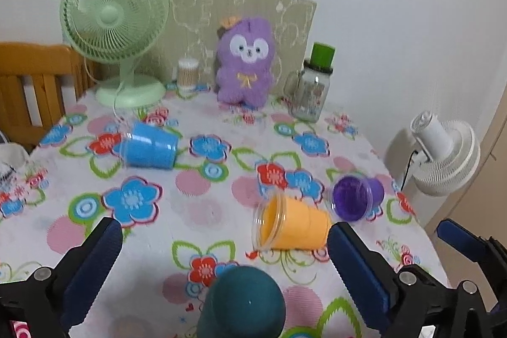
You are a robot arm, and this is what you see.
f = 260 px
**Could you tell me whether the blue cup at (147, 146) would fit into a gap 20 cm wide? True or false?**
true

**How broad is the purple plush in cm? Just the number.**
12.7

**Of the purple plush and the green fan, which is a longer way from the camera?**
purple plush

